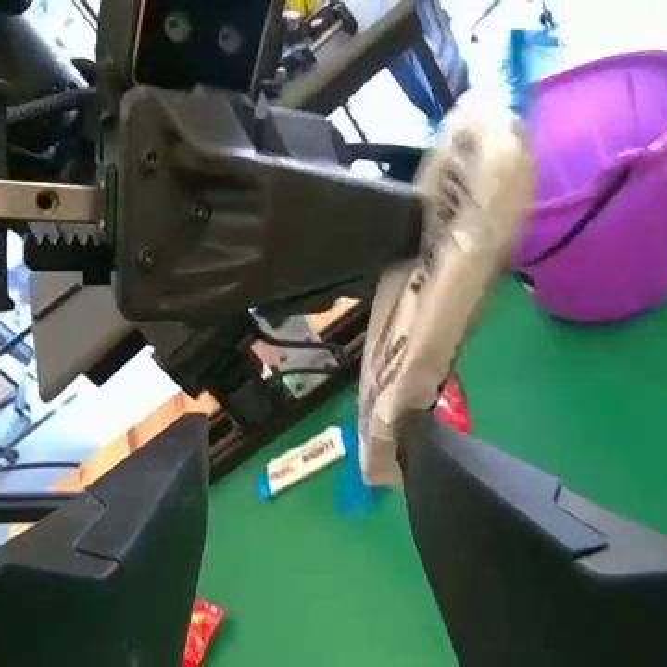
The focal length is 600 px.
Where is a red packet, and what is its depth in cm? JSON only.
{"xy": [210, 612], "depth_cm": 43.8}
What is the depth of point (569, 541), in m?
0.06
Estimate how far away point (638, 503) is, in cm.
33.2
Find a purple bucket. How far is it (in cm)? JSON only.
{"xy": [608, 249], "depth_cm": 36.1}
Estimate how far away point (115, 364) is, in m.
0.81
